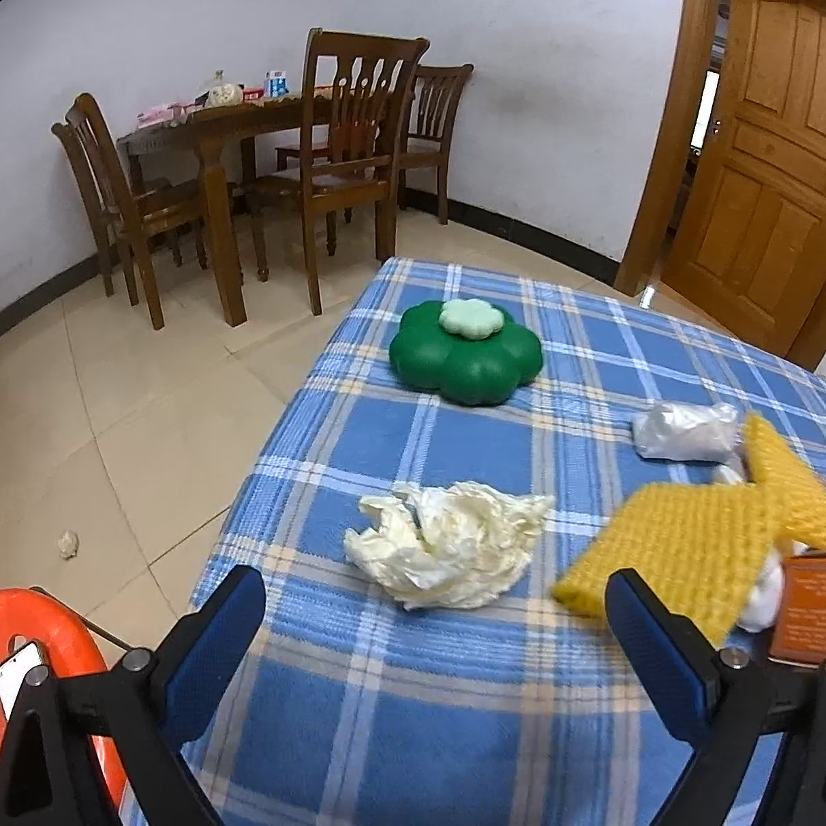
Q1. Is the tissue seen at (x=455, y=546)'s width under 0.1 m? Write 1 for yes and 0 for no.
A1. 1

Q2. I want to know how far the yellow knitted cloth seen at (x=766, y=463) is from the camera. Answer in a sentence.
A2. The scene depth at the yellow knitted cloth seen at (x=766, y=463) is 0.147 m.

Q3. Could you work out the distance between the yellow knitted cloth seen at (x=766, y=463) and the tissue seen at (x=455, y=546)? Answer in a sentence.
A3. The distance of the yellow knitted cloth seen at (x=766, y=463) from the tissue seen at (x=455, y=546) is about 0.145 m.

